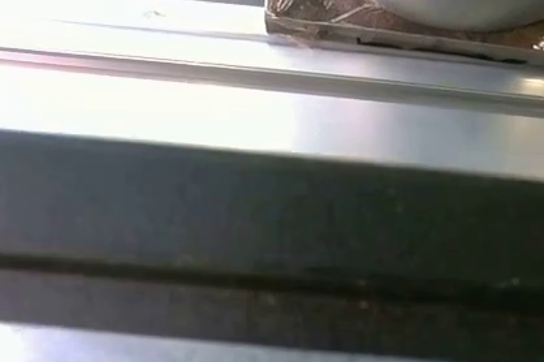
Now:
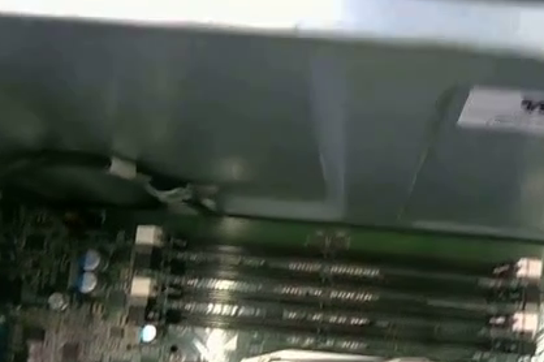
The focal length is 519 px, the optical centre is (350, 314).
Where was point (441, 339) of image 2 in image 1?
out of view
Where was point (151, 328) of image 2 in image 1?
out of view
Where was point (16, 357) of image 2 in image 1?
out of view
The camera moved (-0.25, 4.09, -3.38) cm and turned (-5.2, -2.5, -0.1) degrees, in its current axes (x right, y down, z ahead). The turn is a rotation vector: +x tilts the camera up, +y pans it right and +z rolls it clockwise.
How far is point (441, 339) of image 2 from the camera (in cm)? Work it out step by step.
Same point in image 1: out of view, so can't triangulate
Depth ~ 21.1 cm
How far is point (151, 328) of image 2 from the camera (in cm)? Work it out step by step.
Same point in image 1: out of view, so can't triangulate
Depth ~ 20.6 cm
